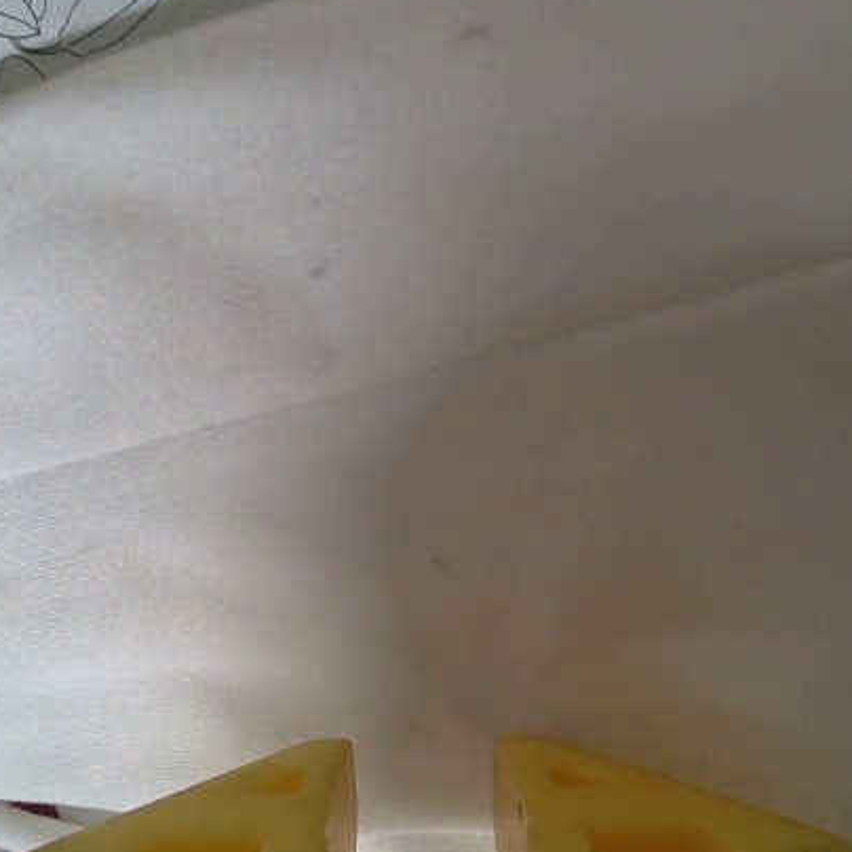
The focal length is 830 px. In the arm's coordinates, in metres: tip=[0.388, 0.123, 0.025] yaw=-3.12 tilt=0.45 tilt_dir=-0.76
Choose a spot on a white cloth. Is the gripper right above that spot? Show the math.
White cloth: pixel (448, 355)
Going straight down, the gripper lands at: (434, 761)
Offset right in the picture ≈ 0.003 m
Offset up in the picture ≈ 0.047 m
Picture right, in the arm's axes = (cos(yaw), sin(yaw)) = (cos(-3.12), sin(-3.12)) = (-1.000, -0.022)
Picture up, in the arm's axes = (-sin(yaw), cos(yaw)) = (0.022, -1.000)
Move = offset right × picture right + offset up × picture up = 0.003 × (-1.000, -0.022) + 0.047 × (0.022, -1.000) = (-0.002, -0.047) m
Goal = tip + move = (0.388, 0.123) + (-0.002, -0.047) = (0.386, 0.076) m
Length of the move = √((-0.002)² + (-0.047)²) = 0.047 m
Lined up (within 0.02 m)? 0.047 ≥ 0.02, so no
